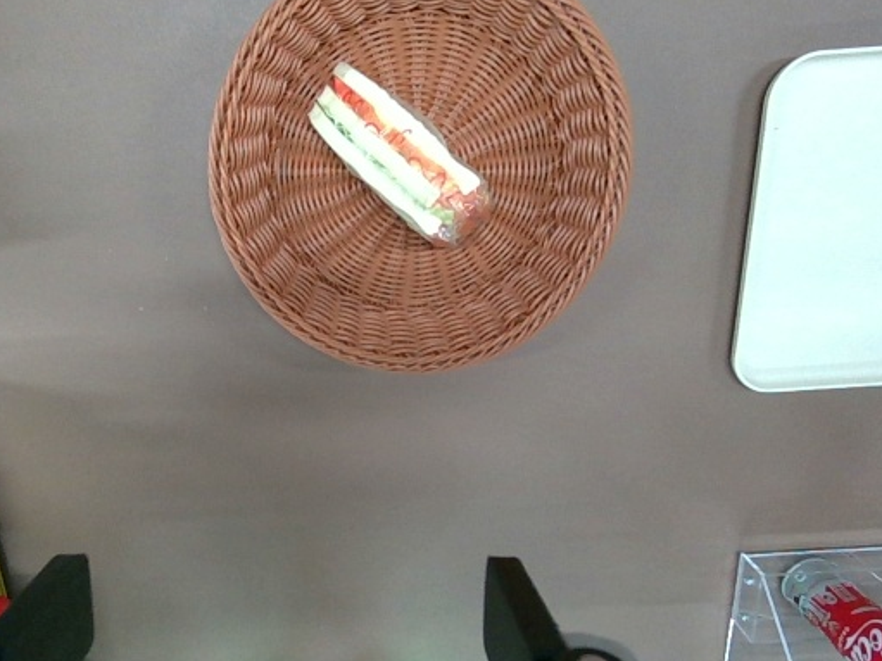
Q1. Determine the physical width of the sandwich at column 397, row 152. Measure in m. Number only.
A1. 0.051

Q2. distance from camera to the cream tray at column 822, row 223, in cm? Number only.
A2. 52.5

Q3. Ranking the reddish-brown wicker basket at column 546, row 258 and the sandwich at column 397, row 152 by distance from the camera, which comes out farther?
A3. reddish-brown wicker basket

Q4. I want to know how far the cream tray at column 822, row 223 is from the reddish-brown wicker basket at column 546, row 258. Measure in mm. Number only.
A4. 226

